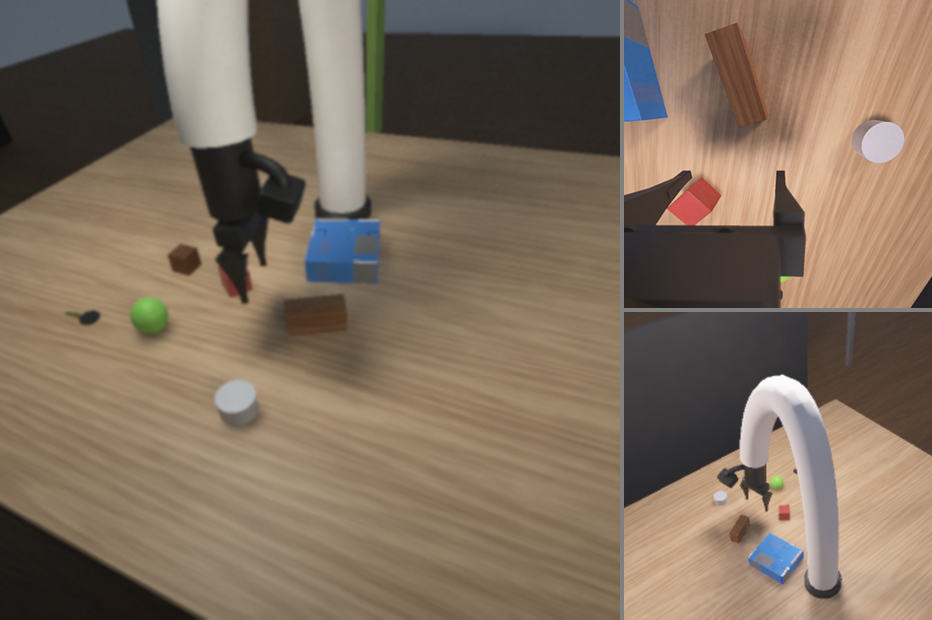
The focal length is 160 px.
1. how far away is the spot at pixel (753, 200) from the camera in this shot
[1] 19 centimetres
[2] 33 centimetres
1
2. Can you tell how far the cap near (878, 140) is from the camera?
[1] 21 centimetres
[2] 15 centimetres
2
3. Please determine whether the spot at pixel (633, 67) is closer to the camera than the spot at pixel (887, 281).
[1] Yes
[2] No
1
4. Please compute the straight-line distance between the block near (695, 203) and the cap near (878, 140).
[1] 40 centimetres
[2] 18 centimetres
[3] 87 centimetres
2
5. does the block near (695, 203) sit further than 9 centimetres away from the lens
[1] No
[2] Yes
2
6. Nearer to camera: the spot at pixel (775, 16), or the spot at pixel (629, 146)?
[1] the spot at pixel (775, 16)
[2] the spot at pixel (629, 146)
1
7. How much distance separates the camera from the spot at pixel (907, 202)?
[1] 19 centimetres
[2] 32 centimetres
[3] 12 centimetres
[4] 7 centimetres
1
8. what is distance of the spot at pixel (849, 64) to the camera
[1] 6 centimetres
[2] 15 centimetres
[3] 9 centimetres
2
